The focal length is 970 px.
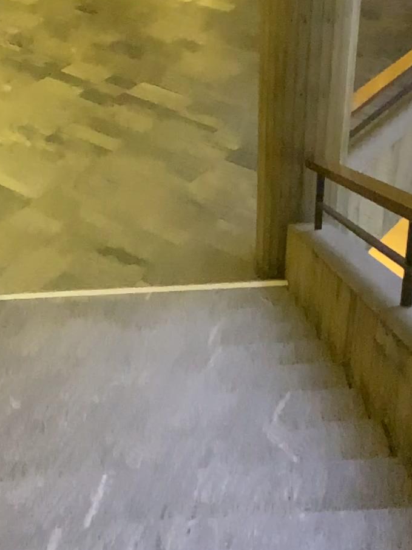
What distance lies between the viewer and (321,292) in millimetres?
4550

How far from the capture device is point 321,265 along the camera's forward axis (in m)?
4.53

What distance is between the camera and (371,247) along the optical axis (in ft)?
13.9

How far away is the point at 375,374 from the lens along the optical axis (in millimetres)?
3629

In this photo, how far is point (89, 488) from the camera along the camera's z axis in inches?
124

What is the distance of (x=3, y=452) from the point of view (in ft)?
11.3

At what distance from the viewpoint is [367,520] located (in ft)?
9.43

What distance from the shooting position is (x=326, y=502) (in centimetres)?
301
